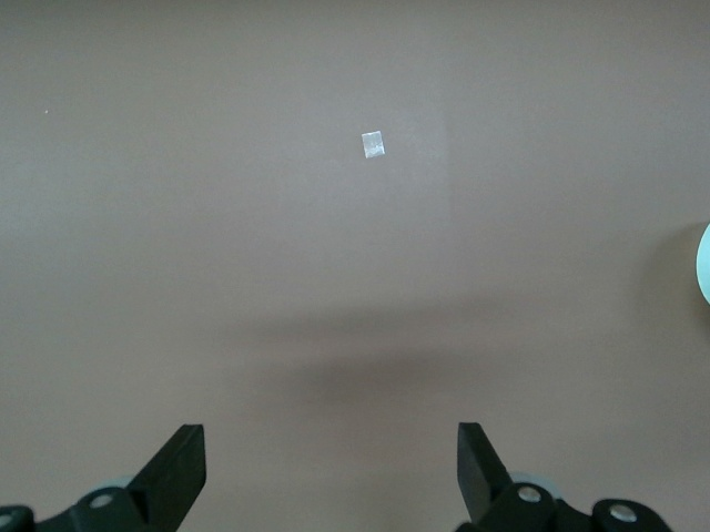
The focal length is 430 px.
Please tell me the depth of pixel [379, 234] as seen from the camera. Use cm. 55.3 cm
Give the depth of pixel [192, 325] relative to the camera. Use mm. 581 mm
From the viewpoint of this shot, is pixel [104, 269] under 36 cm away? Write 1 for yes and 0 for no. 0
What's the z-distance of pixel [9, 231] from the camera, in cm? 57.0 cm
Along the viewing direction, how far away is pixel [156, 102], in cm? 53.7 cm
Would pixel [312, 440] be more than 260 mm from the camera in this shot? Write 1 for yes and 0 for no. 1
